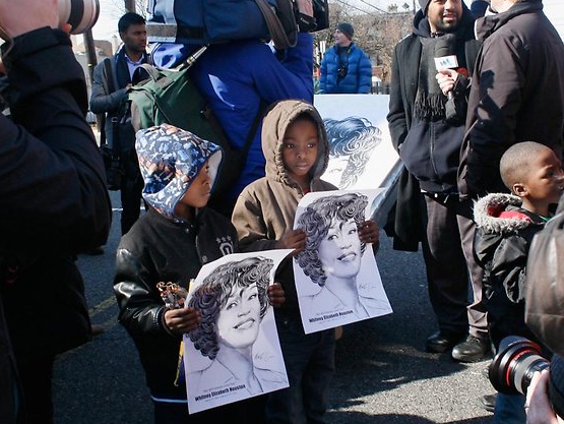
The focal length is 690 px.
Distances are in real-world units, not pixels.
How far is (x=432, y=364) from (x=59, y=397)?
198 cm

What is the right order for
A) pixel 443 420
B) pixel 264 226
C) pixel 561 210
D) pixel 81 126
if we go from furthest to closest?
pixel 443 420, pixel 264 226, pixel 81 126, pixel 561 210

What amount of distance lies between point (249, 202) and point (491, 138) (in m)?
1.38

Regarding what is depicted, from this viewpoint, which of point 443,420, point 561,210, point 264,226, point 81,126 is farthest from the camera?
point 443,420

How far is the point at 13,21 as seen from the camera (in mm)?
1275

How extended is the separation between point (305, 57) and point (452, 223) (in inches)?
57.5

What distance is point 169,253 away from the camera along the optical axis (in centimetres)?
219

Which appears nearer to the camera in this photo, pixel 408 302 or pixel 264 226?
pixel 264 226

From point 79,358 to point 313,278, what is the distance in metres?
2.11

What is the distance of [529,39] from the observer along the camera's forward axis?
10.7ft

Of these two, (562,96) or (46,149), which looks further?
(562,96)

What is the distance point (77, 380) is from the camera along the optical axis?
3.74 metres

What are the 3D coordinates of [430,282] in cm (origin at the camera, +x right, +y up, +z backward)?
(87, -41, -404)

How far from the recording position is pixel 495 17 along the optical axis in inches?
133

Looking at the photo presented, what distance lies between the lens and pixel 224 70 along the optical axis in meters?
2.74

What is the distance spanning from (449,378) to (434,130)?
1.33m

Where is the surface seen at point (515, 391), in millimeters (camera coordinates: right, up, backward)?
(549, -422, -1606)

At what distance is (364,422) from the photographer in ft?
10.4

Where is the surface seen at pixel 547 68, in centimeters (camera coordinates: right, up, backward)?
(127, 69, -330)

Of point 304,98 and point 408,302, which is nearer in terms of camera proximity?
point 304,98

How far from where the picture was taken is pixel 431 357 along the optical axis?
3.86 m

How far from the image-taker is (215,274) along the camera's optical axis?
6.57 ft

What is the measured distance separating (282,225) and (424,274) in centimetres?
309
